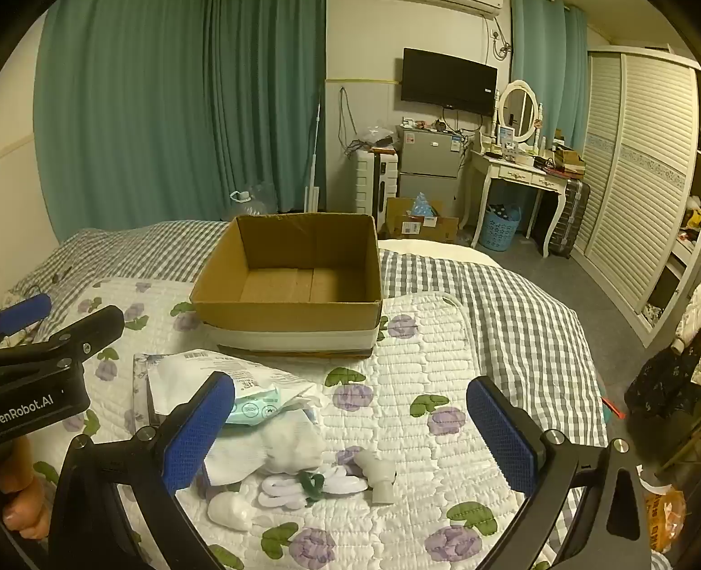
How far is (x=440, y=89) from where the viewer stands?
61.90 inches

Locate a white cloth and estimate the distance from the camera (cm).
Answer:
(288, 442), 21.6 cm

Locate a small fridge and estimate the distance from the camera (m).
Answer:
[427,166], 1.651 m

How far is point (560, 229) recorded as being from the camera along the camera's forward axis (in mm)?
1753

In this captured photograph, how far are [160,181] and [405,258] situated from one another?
155.4 centimetres

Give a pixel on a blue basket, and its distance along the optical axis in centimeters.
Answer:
(499, 227), 178.1 centimeters

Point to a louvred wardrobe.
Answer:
(637,171)

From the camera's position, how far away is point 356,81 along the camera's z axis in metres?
1.635

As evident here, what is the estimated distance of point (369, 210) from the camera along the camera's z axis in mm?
1816

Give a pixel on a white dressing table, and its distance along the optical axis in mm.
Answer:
(519, 171), 1532 mm

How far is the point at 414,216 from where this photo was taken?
151.6 centimetres

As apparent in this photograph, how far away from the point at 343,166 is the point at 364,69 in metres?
0.798

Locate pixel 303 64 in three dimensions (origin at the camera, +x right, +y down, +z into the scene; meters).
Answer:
(-0.350, -1.653, 1.576)

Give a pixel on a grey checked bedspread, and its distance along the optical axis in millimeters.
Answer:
[488,298], 407 millimeters

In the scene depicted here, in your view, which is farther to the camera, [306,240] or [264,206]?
[264,206]

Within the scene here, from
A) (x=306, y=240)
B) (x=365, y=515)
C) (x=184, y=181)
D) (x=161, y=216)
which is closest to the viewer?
(x=365, y=515)

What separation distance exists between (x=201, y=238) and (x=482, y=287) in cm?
57.0

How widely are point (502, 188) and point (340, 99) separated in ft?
4.699

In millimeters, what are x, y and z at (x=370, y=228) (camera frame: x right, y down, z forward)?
(30, -85, 409)

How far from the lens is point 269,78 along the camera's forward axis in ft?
5.354

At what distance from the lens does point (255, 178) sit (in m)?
2.109

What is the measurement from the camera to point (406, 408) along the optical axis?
30.1cm

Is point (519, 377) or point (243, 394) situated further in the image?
point (519, 377)
